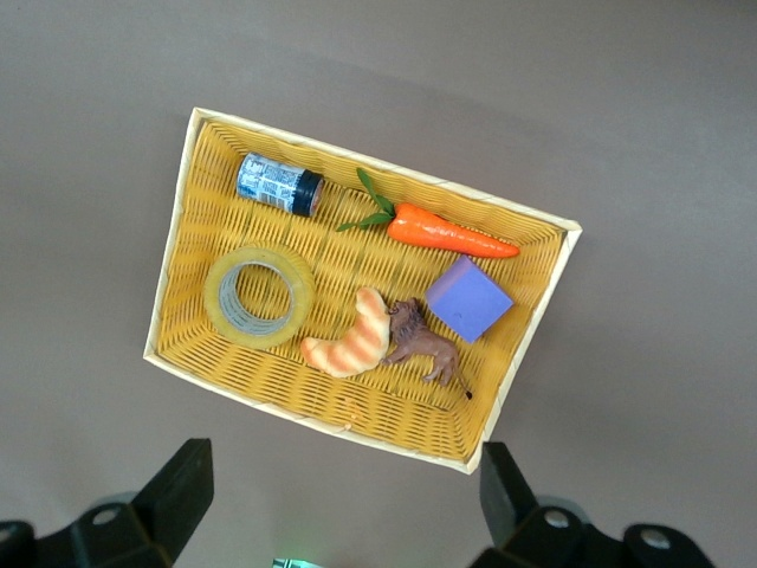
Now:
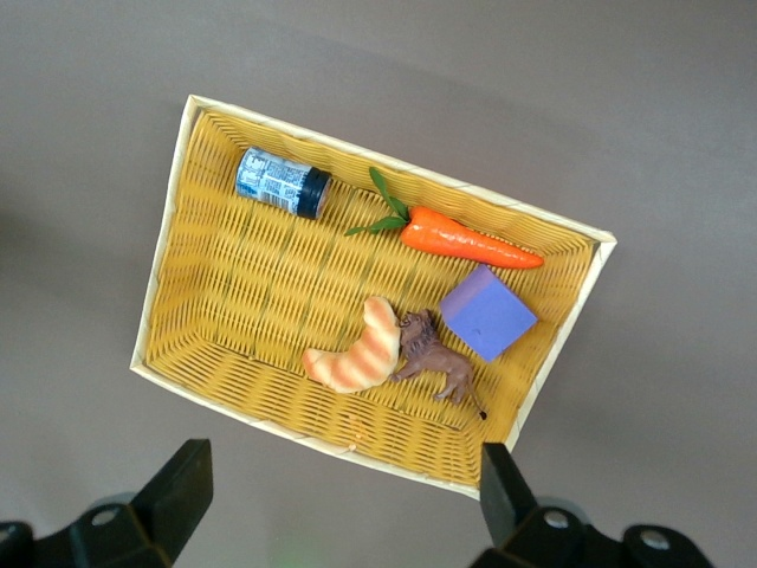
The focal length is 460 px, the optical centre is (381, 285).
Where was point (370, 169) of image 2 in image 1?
[358, 170]
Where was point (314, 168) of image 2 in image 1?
[307, 170]
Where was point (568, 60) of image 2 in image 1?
[535, 68]
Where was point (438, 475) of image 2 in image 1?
[427, 450]
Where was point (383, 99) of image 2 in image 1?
[369, 107]
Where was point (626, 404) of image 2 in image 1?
[601, 382]
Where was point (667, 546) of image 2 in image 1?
on the gripper
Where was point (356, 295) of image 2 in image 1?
[349, 286]
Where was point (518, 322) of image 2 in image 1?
[496, 306]
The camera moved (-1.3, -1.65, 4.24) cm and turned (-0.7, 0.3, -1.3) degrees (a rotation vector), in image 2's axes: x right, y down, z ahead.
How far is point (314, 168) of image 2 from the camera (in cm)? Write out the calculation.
Same point in image 1: (307, 170)
Lens distortion: small
Corrected for the turn = (307, 170) rotated by (0.7, -0.3, 1.3) degrees = (307, 162)
Disparity in x = 307 - 314 = -7 px, too small to triangulate
Estimated depth ~ 42.1 cm
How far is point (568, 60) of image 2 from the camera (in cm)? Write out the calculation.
Same point in image 1: (535, 68)
Lens distortion: small
Corrected for the turn = (535, 68) rotated by (0.7, -0.3, 1.3) degrees = (538, 65)
Disparity in x = 538 - 568 = -30 px
Pixels from centre = 538 - 381 = 157 px
Depth = (focal length * move right - pixels from centre * move ahead) / disparity = (460 * (-1.3) - 157 * 4.24) / (-30) = (-598 - 665.68) / (-30) = -1263.68 / (-30) = 42.1 cm
